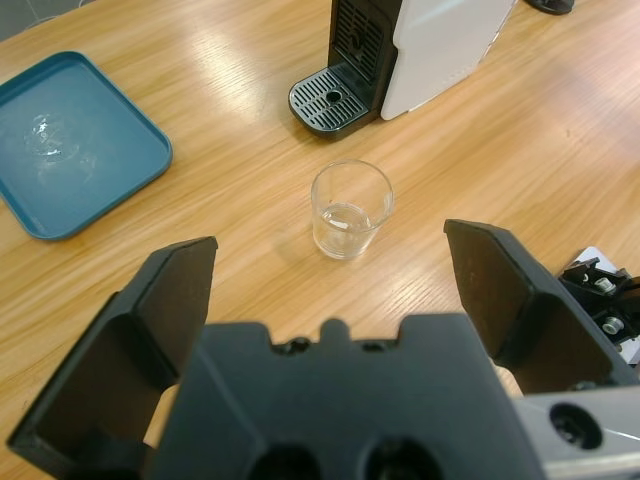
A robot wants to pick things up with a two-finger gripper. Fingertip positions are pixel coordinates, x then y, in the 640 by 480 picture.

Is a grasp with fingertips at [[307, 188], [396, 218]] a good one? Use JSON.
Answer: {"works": true}

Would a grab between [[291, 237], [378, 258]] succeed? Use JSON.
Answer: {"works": false, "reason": "slips"}

